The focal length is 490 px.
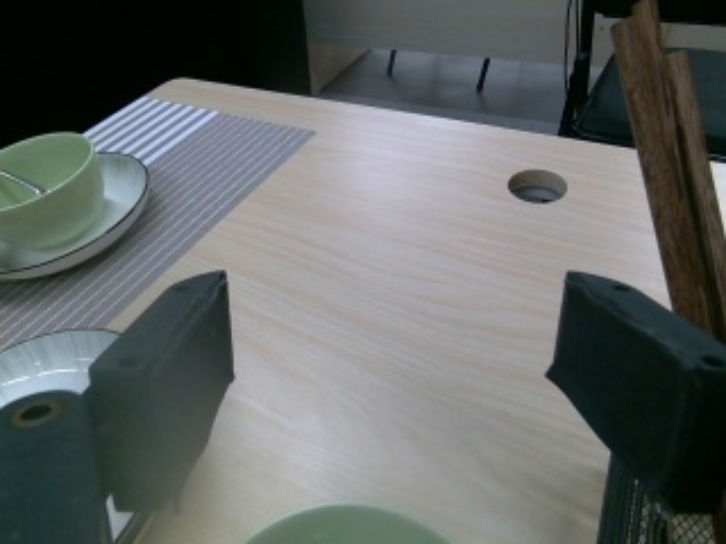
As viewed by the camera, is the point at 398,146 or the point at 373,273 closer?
the point at 373,273

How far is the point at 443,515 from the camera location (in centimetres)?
25.7

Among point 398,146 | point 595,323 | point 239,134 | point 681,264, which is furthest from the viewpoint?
point 239,134

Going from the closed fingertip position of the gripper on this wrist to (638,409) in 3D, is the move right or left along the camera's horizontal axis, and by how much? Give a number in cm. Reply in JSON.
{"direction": "right", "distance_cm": 3.7}

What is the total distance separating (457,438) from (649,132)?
0.198 metres

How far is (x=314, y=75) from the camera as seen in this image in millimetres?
2027

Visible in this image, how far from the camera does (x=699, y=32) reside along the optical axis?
1209mm

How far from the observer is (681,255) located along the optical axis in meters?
0.149

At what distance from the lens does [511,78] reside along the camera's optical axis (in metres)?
1.960

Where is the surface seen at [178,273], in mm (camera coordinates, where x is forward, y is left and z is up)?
(413, 157, -1)

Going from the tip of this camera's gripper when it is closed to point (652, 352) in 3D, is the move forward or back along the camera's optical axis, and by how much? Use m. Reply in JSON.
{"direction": "back", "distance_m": 0.038}

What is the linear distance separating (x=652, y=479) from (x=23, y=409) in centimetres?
8.9

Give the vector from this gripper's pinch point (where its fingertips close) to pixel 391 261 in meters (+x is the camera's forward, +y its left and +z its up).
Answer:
(0.279, -0.016, 0.014)

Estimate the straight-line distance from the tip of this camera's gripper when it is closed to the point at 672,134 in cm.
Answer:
11.1

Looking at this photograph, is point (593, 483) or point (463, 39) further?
point (463, 39)

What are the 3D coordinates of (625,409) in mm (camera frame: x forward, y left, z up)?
(81, -43, -22)

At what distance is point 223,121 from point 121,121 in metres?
0.149

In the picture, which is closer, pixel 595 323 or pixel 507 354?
pixel 595 323

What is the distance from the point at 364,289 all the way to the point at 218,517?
182 mm

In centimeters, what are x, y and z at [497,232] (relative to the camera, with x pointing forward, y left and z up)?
(40.1, -10.9, 3.2)

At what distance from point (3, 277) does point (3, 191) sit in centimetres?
10.5

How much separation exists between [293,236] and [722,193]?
13.92 inches

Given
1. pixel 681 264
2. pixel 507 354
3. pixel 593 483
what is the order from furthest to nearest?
pixel 507 354, pixel 593 483, pixel 681 264

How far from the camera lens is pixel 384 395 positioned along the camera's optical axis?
12.23 inches

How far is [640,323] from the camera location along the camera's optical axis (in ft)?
0.259

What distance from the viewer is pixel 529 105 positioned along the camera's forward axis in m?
1.811

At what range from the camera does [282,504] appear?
0.887ft
